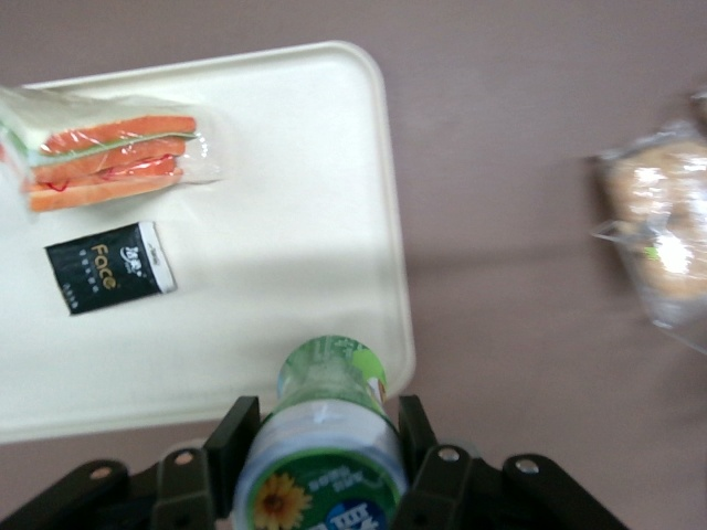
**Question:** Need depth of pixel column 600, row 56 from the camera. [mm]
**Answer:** 302 millimeters

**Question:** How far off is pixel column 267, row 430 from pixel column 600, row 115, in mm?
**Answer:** 316 millimeters

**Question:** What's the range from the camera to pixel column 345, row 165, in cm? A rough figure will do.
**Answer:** 31 centimeters

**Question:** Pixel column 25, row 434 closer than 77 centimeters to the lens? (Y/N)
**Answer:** Y

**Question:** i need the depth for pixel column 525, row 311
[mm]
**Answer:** 333 millimeters

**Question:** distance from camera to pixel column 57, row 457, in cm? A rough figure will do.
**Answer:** 35 centimeters

